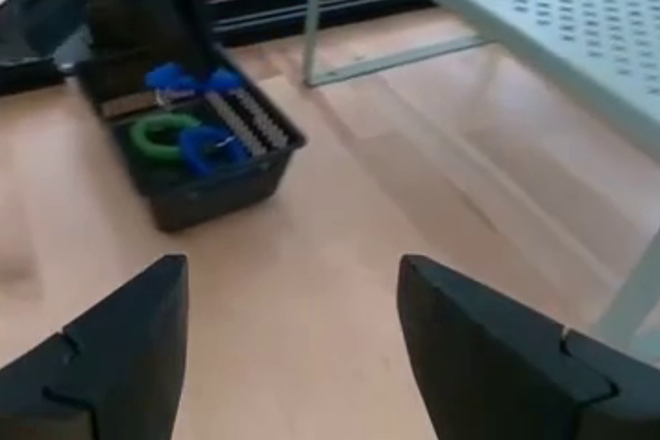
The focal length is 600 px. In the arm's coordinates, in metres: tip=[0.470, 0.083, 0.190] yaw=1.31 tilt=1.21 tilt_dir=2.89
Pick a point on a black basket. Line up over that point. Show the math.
Black basket: pixel (187, 198)
Spot straight below the gripper: below the picture
Offset right in the picture ≈ -0.048 m
Offset up in the picture ≈ 0.203 m
Picture right, in the arm's axes = (cos(yaw), sin(yaw)) = (cos(1.31), sin(1.31)) = (0.258, 0.966)
Picture up, in the arm's axes = (-sin(yaw), cos(yaw)) = (-0.966, 0.258)
Move = offset right × picture right + offset up × picture up = -0.048 × (0.258, 0.966) + 0.203 × (-0.966, 0.258) = (-0.208, 0.006) m
New position = tip + move = (0.470, 0.083) + (-0.208, 0.006) = (0.262, 0.089) m
Distance to move = √((-0.208)² + 0.006²) = 0.208 m
Lined up before the move (within 0.02 m)? 0.208 ≥ 0.02, so no
